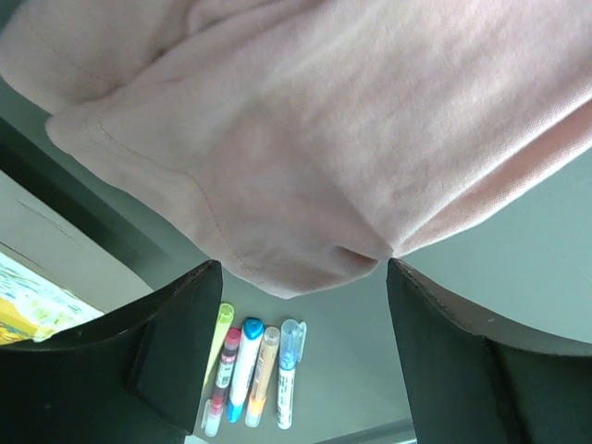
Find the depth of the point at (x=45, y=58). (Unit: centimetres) It's about 11.7 cm away.
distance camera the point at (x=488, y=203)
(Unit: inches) I'd estimate 5.3 in.
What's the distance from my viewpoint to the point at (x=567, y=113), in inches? It's 4.3 in away.
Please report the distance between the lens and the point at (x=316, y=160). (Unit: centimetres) Looks like 12.9 cm.
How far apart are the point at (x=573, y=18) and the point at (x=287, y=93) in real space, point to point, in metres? Around 0.085 m.
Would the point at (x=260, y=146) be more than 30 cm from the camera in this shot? No.
